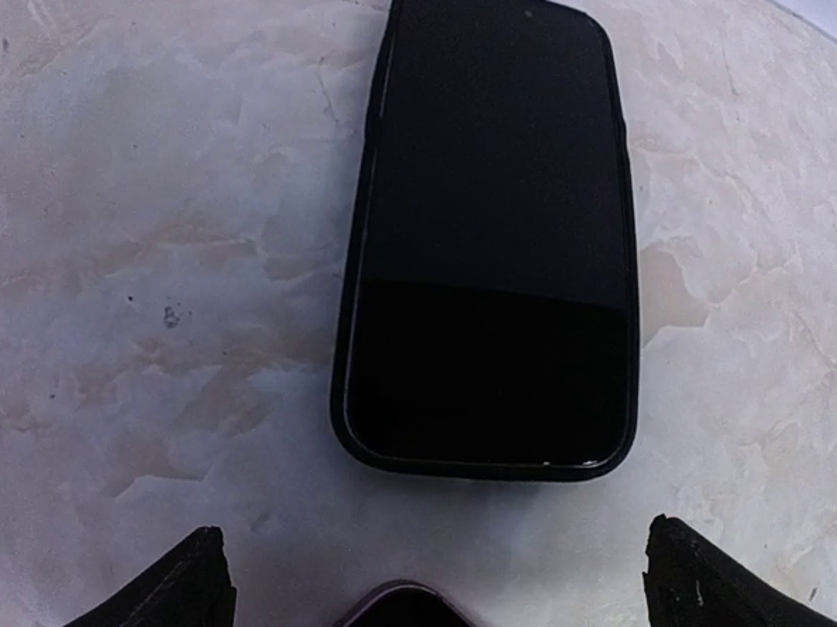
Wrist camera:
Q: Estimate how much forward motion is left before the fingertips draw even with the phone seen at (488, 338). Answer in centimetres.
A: 4
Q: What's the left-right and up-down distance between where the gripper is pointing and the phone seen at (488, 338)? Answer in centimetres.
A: 1 right, 3 up
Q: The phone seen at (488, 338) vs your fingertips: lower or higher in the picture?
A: higher
